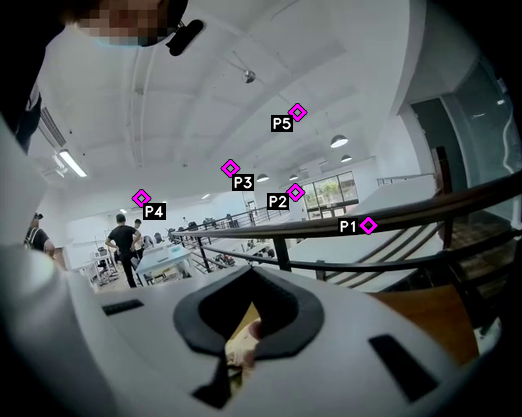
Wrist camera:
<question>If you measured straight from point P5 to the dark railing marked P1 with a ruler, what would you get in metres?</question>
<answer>A straight line from point P5 to the dark railing marked P1 would be 4.08 m long.</answer>
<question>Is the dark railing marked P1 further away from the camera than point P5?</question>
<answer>no</answer>
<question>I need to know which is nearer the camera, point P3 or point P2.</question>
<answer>Checking point P3 against point P2, the one with less depth is point P3.</answer>
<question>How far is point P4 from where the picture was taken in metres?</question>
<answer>The camera is separated from point P4 by 2.99 m.</answer>
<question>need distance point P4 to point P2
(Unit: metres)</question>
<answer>Between point P4 and point P2, the distance is 6.76 m.</answer>
